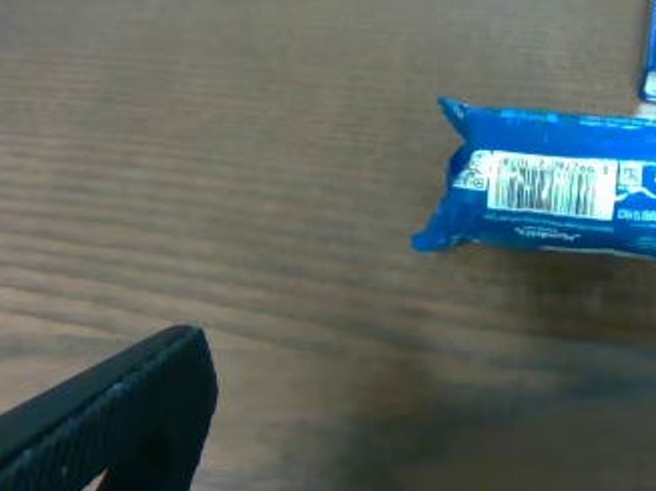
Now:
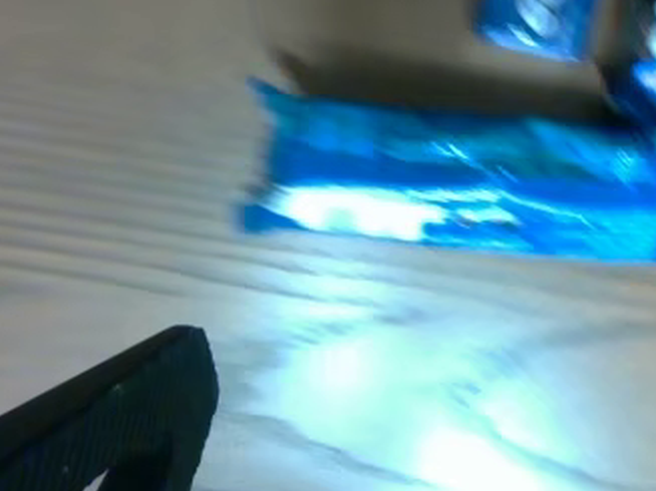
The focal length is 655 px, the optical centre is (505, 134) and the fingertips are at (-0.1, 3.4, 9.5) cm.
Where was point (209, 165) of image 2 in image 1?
[381, 213]
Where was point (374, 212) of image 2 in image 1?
[564, 177]
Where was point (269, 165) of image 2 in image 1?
[448, 174]
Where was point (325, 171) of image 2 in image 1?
[509, 137]
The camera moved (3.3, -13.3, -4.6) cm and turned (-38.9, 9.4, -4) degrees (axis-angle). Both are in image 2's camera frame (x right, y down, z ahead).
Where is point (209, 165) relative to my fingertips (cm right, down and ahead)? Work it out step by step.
Same point in image 1: (381, 213)
Lens distortion: small
With the camera's turn undone = (381, 213) rotated by (38.9, -9.4, 4) degrees = (238, -303)
Disparity in y = -303 - 165 = -468 px
Pixels from centre = -303 - 134 = -437 px
Depth = (focal length * move down - pixels from centre * move ahead) / disparity = (655 * (-13.3) - (-437) * (-4.6)) / (-468) = (-8711.5 - 2010.2) / (-468) = -10721.7 / (-468) = 22.9 cm
Right of the camera = (x - centre x) * depth / focal length = (209 - 505) * 22.9 / 655 = -10.3 cm
Down from the camera = (y - centre y) * depth / focal length = (165 - 134) * 22.9 / 655 = 1.1 cm
From the fingertips = (right, down, depth) - fingertips = (-10.3, 1.1, 22.9) - (-0.1, 3.4, 9.5) = (-10.2, -2.3, 13.4) cm
Between the fingers? no
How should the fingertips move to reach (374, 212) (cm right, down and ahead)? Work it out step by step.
Same point in image 1: (564, 177)
Lens distortion: small
With the camera's turn undone = (564, 177) rotated by (38.9, -9.4, 4) degrees = (467, -327)
Disparity in y = -327 - 212 = -539 px
Pixels from centre = -327 - 134 = -461 px
Depth = (focal length * move down - pixels from centre * move ahead) / disparity = (655 * (-13.3) - (-461) * (-4.6)) / (-539) = (-8711.5 - 2120.6) / (-539) = -10832.1 / (-539) = 20.1 cm
Right of the camera = (x - centre x) * depth / focal length = (374 - 505) * 20.1 / 655 = -4.0 cm
Down from the camera = (y - centre y) * depth / focal length = (212 - 134) * 20.1 / 655 = 2.4 cm
From the fingertips = (right, down, depth) - fingertips = (-4.0, 2.4, 20.1) - (-0.1, 3.4, 9.5) = (-3.9, -1.0, 10.6) cm
Between the fingers? no
